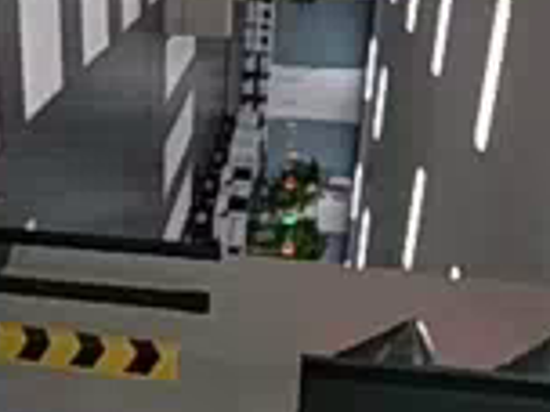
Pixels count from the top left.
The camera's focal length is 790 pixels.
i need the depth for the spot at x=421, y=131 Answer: Along the camera's viewing axis, the spot at x=421, y=131 is 929.7 centimetres out.
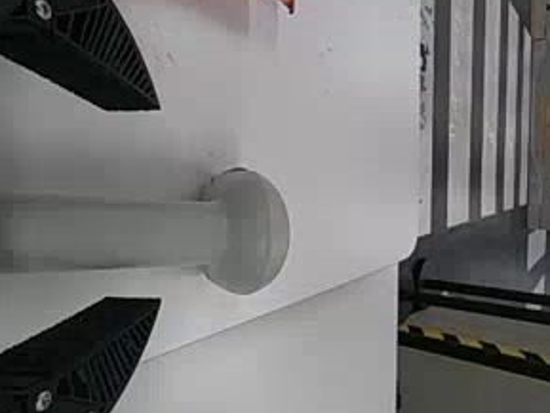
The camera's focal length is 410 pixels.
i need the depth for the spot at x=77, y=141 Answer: Along the camera's viewing axis, the spot at x=77, y=141 is 20.8 centimetres out.
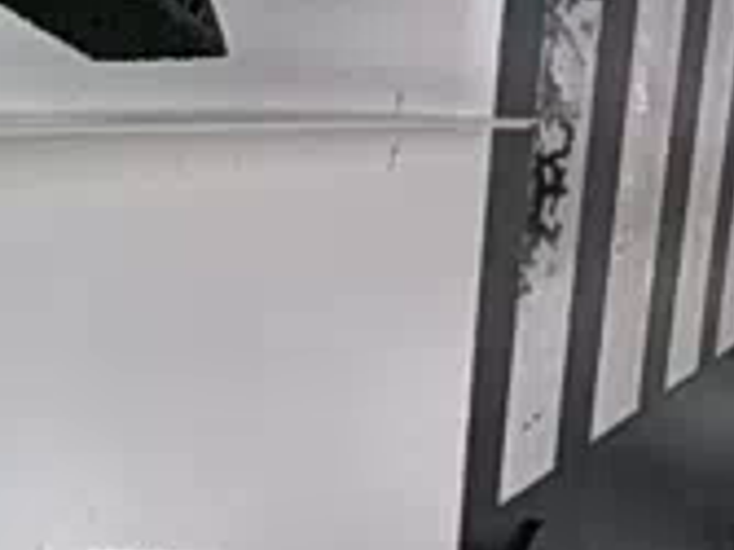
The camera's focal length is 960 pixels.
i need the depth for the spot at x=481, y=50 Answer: Along the camera's viewing axis, the spot at x=481, y=50 is 72.6 centimetres out.
